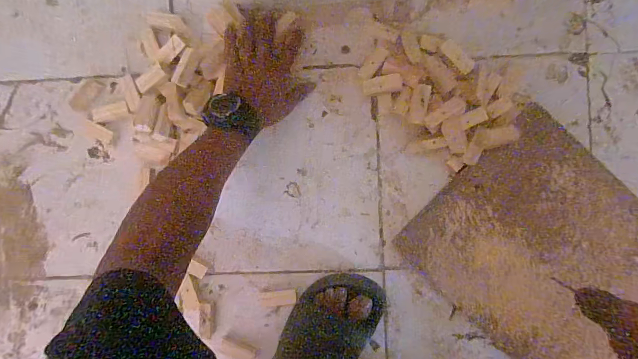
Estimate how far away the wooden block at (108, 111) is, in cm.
51.3
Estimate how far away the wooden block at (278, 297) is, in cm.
52.3
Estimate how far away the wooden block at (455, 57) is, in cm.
47.5
